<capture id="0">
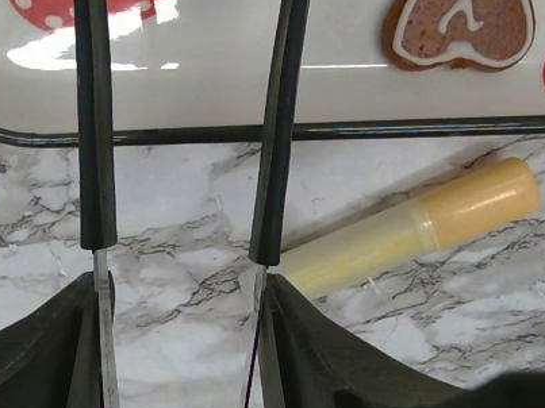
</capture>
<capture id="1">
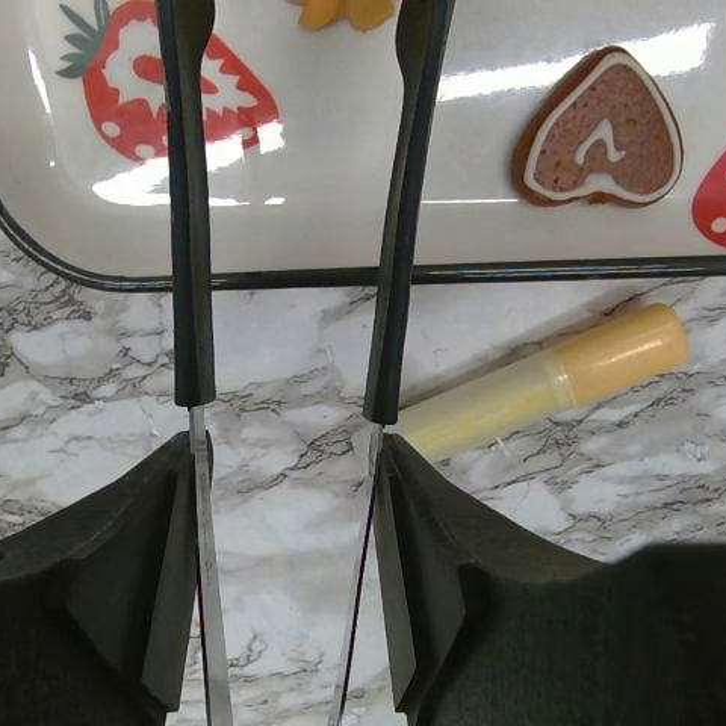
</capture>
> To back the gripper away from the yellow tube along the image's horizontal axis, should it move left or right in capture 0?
Left
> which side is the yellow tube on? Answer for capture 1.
Right
